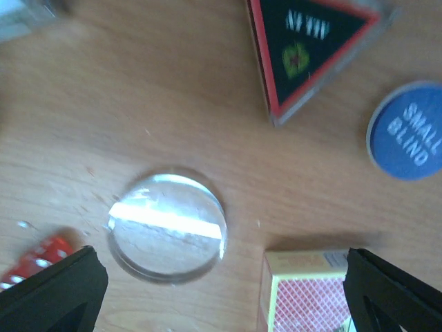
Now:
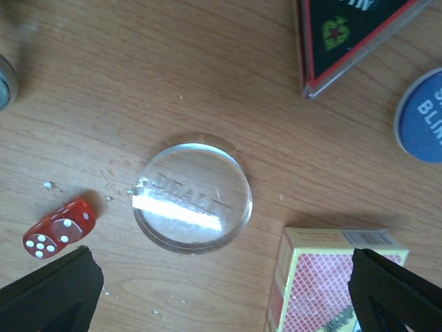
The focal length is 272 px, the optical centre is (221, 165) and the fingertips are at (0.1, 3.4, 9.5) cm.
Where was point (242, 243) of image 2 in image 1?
[223, 269]
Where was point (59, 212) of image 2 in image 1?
[35, 252]
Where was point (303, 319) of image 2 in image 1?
out of view
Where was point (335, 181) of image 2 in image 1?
[313, 203]
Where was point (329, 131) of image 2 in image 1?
[300, 155]
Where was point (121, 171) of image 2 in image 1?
[95, 207]
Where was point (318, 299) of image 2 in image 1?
[303, 324]
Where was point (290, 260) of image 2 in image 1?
[270, 287]
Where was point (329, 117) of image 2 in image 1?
[299, 142]
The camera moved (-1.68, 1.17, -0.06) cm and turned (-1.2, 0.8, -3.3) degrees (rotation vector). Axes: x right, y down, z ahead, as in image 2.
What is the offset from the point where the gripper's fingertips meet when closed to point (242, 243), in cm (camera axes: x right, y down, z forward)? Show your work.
In image 1: (223, 269)
Lens distortion: small
With the camera's turn undone = (223, 269) rotated by (1.2, -0.8, 3.3) degrees = (213, 262)
Parallax in x = 213 − 242 = -29 px
Pixels from centre = 213 − 221 = -8 px
Depth = (focal length × move right − pixels from centre × move ahead) ÷ parallax = (272 × (-1.68) − (-8) × (-0.06)) ÷ (-29) = (-456.96 − 0.48) ÷ (-29) = -457.44 ÷ (-29) = 15.8 cm
Right of the camera = (x − centre x) × depth ÷ focal length = (242 − 221) × 15.8 ÷ 272 = 1.2 cm
Down from the camera = (y − centre y) × depth ÷ focal length = (243 − 165) × 15.8 ÷ 272 = 4.5 cm
From the fingertips = (right, down, depth) − fingertips = (1.2, 4.5, 15.8) − (0.1, 3.4, 9.5) = (1.1, 1.1, 6.3) cm
Is that point where the fingertips would close? no
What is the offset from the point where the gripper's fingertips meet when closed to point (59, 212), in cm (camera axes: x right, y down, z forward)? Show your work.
In image 1: (35, 252)
Lens distortion: small
With the camera's turn undone = (35, 252) rotated by (1.2, -0.8, 3.3) degrees = (26, 236)
Parallax in x = 26 − 59 = -33 px
Pixels from centre = 26 − 221 = -195 px
Depth = (focal length × move right − pixels from centre × move ahead) ÷ parallax = (272 × (-1.68) − (-195) × (-0.06)) ÷ (-33) = (-456.96 − 11.7) ÷ (-33) = -468.66 ÷ (-33) = 14.2 cm
Right of the camera = (x − centre x) × depth ÷ focal length = (59 − 221) × 14.2 ÷ 272 = -8.5 cm
Down from the camera = (y − centre y) × depth ÷ focal length = (212 − 165) × 14.2 ÷ 272 = 2.5 cm
From the fingertips = (right, down, depth) − fingertips = (-8.5, 2.5, 14.2) − (0.1, 3.4, 9.5) = (-8.6, -0.9, 4.7) cm
Is that point where the fingertips would close? no
